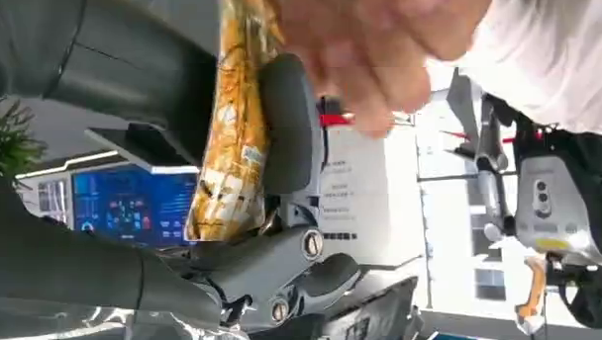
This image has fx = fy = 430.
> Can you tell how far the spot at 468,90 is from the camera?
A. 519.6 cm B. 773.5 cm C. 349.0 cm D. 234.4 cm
C
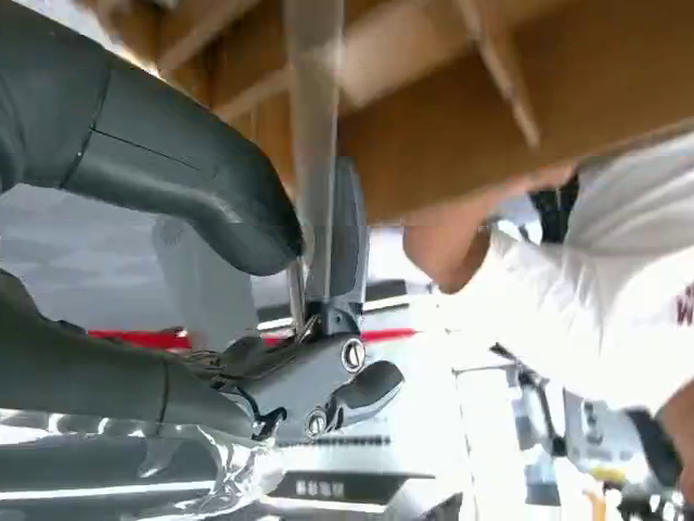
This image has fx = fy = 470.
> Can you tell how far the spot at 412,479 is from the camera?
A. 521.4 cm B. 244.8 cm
A
